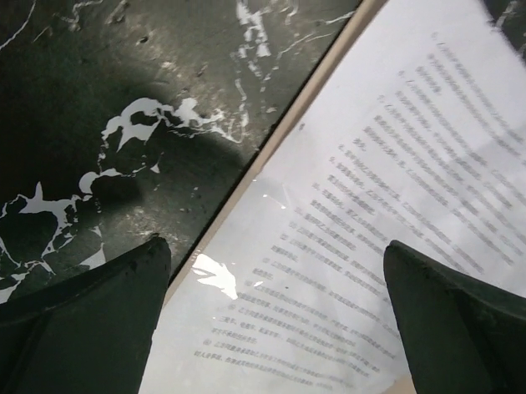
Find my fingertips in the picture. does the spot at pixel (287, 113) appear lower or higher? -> The spot at pixel (287, 113) is higher in the picture.
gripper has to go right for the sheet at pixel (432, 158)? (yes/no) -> Yes.
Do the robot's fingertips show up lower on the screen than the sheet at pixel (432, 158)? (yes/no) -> Yes.
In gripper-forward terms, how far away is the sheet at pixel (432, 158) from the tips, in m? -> 0.103 m or so.
